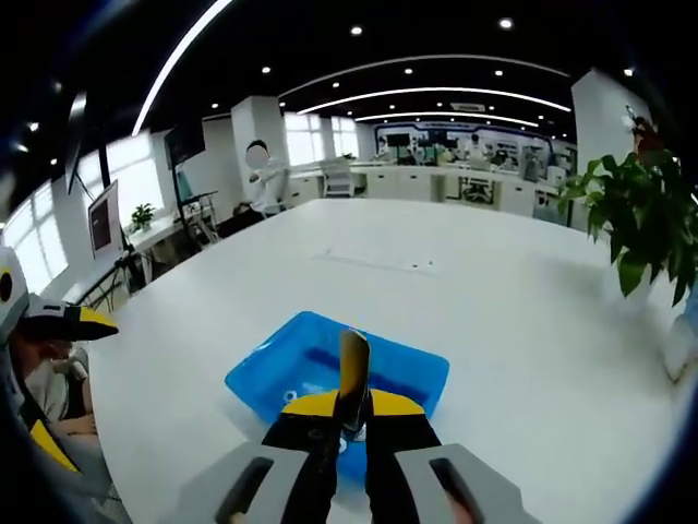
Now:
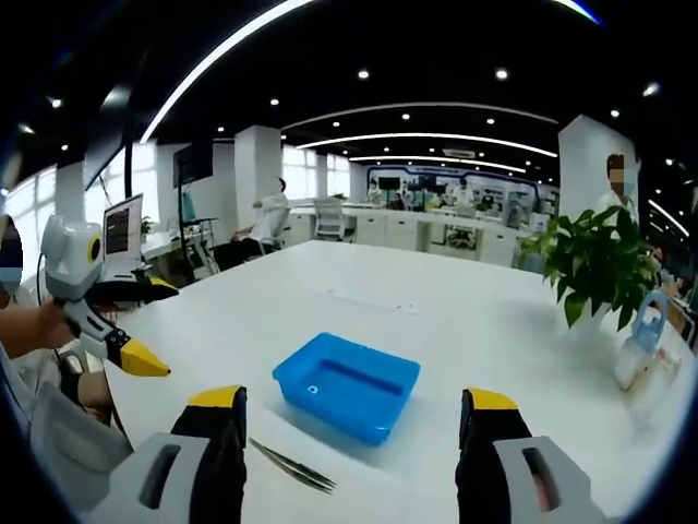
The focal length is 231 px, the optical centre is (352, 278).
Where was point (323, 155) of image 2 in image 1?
[327, 118]
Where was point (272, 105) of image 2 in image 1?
[264, 73]
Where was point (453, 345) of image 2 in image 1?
[490, 318]
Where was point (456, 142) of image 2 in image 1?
[464, 95]
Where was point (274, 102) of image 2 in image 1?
[266, 69]
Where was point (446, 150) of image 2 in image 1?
[454, 104]
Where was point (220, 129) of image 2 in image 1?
[215, 105]
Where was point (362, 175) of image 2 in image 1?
[370, 134]
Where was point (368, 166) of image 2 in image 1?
[374, 125]
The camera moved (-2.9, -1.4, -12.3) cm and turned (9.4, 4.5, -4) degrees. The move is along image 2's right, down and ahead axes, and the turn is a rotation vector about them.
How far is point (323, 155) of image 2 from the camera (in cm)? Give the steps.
Match in image 1: (327, 118)
Lens distortion: too large to triangulate
Estimated depth: about 545.3 cm
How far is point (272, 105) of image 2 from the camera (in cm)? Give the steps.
Match in image 1: (264, 73)
Lens distortion: too large to triangulate
Estimated depth: about 272.3 cm
